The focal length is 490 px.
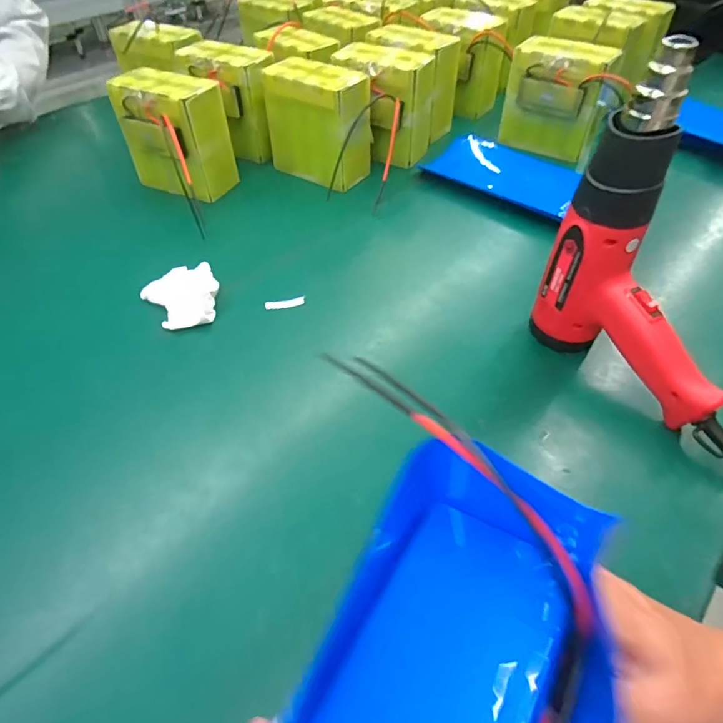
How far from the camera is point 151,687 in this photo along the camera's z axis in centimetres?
33.2

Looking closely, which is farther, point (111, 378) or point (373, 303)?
point (373, 303)

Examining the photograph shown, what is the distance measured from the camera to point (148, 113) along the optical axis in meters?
0.64

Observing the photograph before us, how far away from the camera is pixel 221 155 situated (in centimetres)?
69.8

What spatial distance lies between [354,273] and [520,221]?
26.3 centimetres

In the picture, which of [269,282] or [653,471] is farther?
[269,282]

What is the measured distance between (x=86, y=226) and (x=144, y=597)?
0.54m

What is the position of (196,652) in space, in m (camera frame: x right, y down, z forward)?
(-0.118, 0.209, 0.350)

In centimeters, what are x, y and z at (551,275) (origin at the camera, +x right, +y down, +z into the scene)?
(18.1, -8.2, 46.3)

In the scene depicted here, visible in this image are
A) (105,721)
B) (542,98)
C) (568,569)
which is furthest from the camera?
(542,98)

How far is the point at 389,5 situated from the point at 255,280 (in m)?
0.67

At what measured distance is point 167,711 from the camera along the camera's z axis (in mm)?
326

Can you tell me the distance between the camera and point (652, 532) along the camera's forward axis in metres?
0.38

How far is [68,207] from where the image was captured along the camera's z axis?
0.74 meters

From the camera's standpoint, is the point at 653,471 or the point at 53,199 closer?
the point at 653,471

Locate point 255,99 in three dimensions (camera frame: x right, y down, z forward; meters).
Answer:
(-0.158, -0.389, 0.723)

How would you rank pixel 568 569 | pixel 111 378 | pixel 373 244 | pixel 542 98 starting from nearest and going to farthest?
pixel 568 569 → pixel 111 378 → pixel 373 244 → pixel 542 98

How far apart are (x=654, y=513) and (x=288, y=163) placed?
667 mm

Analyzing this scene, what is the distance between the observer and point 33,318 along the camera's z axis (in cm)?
53.9

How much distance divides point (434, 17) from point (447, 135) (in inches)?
7.88

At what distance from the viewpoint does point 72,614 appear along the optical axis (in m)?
0.35

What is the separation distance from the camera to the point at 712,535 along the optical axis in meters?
0.37

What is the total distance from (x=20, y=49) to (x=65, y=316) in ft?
2.15
